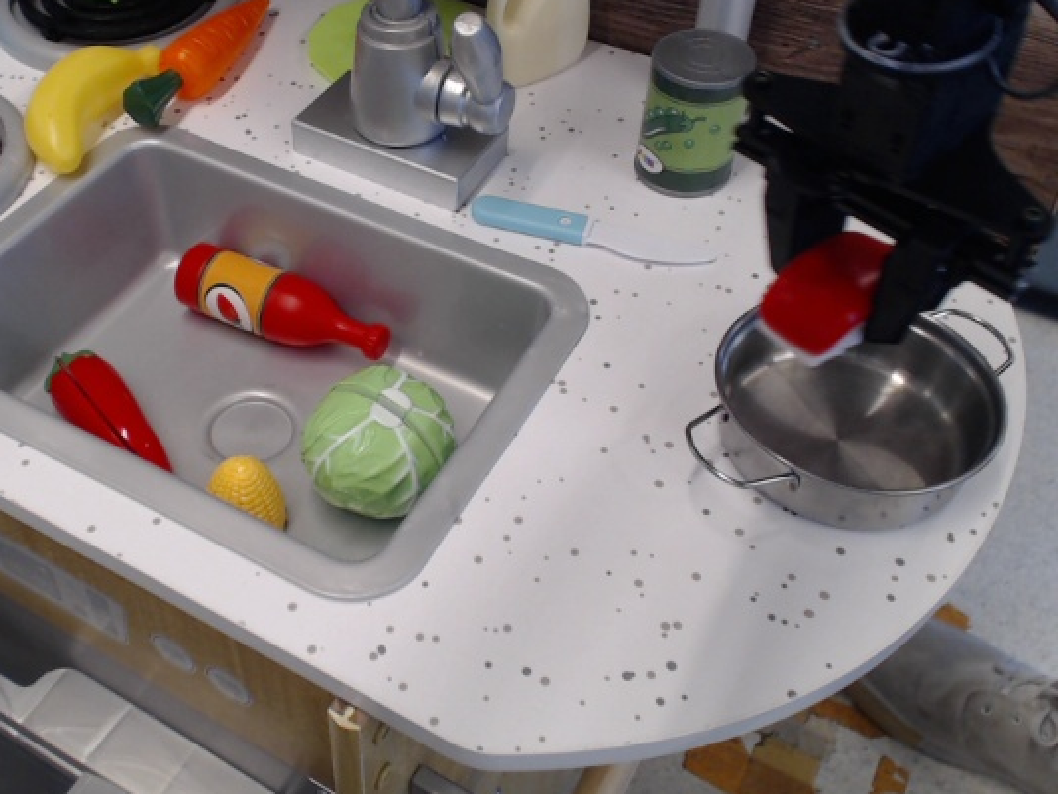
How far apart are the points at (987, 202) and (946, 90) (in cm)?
3.9
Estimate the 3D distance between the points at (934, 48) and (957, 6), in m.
0.013
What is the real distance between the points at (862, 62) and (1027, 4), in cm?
4.1
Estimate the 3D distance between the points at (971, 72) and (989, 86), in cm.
3.5
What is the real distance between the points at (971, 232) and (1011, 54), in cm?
5.2
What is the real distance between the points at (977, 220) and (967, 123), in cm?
3.1
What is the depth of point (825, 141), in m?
0.363
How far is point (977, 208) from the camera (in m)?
0.340
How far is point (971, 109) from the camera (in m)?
0.343
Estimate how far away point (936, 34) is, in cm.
30.7
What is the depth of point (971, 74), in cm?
31.4
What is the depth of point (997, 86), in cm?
34.7
